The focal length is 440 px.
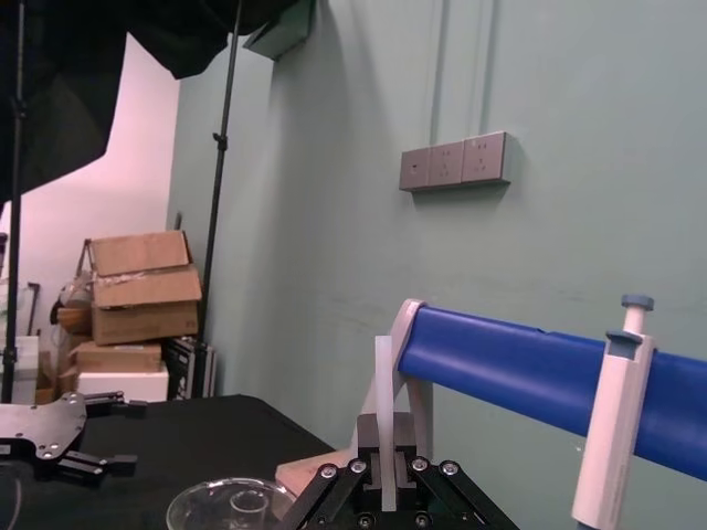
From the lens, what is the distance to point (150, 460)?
596 mm

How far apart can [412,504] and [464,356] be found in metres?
0.25

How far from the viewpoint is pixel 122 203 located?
2.51 meters

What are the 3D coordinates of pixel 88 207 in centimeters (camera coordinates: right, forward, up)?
(-150.9, 242.1, 36.5)

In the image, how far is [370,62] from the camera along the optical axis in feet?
3.79

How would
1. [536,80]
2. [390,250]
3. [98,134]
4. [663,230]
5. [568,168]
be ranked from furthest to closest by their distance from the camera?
[98,134]
[390,250]
[536,80]
[568,168]
[663,230]

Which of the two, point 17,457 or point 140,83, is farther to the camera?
point 140,83

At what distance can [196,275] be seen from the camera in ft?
6.21

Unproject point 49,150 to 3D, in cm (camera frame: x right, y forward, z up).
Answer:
(-83.1, 115.9, 32.7)

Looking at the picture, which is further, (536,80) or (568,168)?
(536,80)

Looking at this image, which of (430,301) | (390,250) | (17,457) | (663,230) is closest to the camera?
(17,457)

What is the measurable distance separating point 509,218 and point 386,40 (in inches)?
24.41

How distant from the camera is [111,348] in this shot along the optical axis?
1.73 metres

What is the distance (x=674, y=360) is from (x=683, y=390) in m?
0.02

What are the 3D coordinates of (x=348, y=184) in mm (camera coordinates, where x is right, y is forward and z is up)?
(-26, 1195, 239)

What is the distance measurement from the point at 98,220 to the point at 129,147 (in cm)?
45.9

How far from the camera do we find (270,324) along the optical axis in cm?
149.9

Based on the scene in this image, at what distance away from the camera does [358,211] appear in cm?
115.1

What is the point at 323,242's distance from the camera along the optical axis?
50.00 inches

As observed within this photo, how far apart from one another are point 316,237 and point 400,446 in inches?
46.08

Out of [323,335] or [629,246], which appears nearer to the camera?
[629,246]

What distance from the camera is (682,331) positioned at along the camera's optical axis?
580 millimetres

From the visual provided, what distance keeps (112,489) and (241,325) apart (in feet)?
3.86
